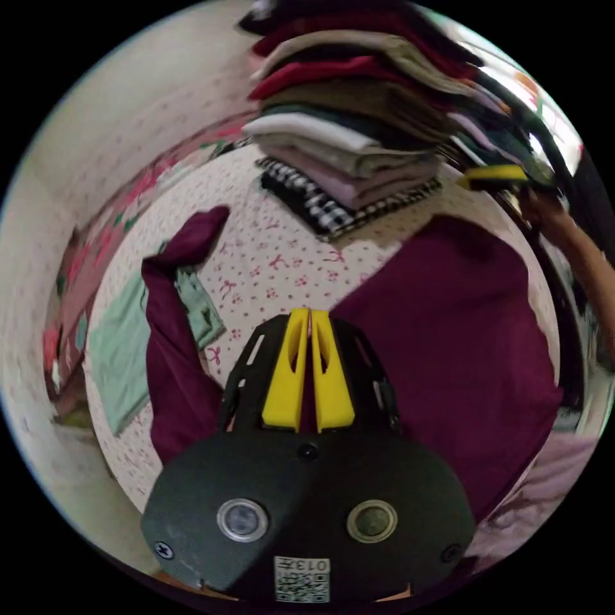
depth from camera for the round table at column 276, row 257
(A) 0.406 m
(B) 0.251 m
B
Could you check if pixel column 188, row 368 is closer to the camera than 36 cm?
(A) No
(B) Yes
B
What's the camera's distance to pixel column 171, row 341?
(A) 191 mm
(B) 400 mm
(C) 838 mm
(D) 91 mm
A
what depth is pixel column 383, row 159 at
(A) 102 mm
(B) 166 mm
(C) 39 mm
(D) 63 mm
B
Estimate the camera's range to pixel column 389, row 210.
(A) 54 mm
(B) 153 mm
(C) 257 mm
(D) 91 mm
C
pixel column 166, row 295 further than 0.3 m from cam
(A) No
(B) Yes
A
